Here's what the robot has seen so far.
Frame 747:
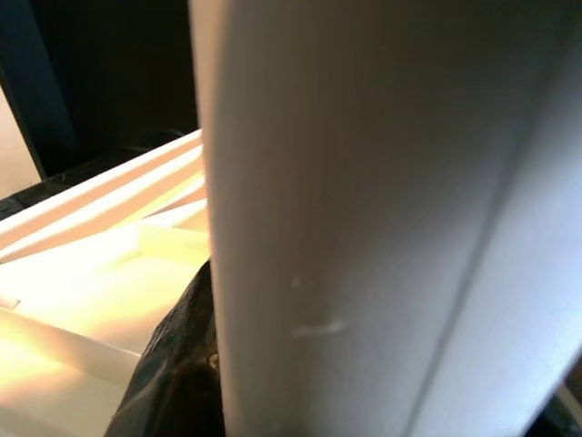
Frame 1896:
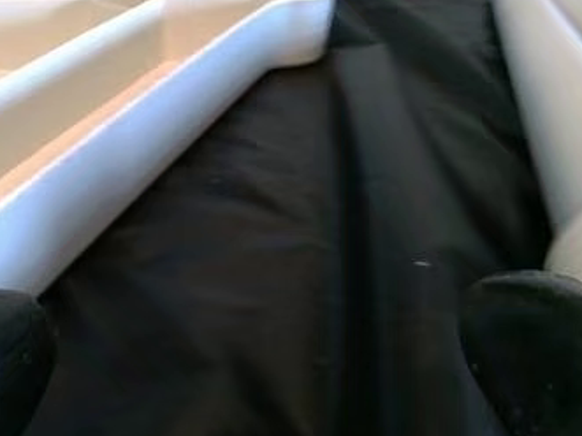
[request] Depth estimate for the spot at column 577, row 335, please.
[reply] ~81 millimeters.
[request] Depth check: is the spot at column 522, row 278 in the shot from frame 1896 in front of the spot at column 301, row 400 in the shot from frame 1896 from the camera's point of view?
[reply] Yes.
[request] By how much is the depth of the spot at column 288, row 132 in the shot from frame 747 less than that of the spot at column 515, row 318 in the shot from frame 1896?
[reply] 45 millimeters.
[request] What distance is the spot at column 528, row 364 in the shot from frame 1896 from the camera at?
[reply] ~89 millimeters.
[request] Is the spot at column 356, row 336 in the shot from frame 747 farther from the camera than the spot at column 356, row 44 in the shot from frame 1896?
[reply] No.
